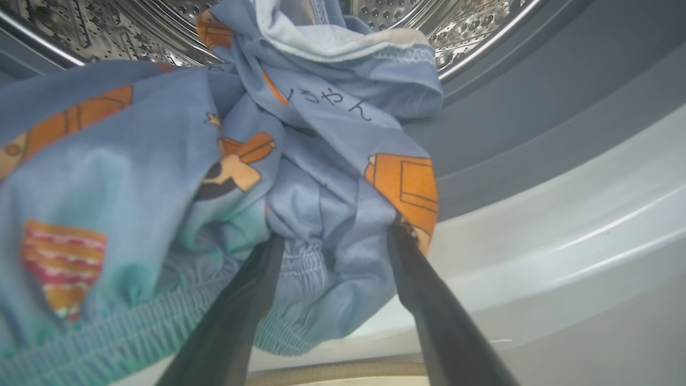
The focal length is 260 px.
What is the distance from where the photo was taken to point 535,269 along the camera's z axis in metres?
0.141

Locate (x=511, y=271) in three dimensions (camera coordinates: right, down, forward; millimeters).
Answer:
(96, 37, 149)

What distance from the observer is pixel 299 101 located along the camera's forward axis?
10.7 centimetres

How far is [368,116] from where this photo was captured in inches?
4.34

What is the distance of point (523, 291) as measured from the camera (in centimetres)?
15.0

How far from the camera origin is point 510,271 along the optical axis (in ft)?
0.488

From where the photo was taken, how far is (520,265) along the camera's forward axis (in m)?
0.145

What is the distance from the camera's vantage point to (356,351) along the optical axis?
0.782 feet

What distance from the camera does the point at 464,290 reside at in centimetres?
15.7

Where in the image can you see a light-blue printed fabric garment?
(321, 160)
